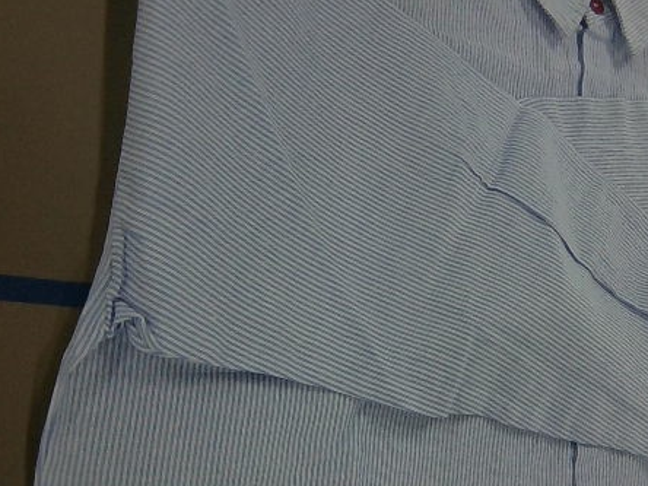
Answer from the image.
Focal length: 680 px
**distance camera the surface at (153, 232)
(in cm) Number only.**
29.0

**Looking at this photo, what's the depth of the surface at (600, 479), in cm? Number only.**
36.0

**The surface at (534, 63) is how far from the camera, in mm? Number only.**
390

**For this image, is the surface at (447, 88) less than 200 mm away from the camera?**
No.

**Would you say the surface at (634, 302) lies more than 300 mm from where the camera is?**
Yes.

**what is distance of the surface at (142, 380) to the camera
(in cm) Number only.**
28.1

